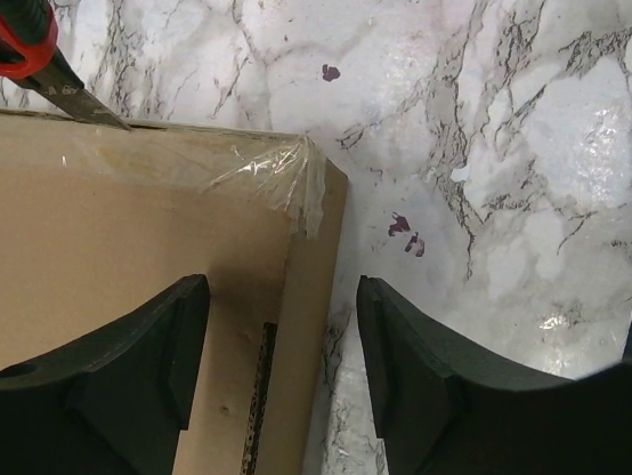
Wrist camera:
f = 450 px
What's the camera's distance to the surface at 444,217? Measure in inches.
7.6 in
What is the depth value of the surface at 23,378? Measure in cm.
6.5 cm
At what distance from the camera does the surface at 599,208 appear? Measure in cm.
17.7 cm
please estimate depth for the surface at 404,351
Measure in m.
0.090 m
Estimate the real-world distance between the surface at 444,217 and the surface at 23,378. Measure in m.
0.165 m
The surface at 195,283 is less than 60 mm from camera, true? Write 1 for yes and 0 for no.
0
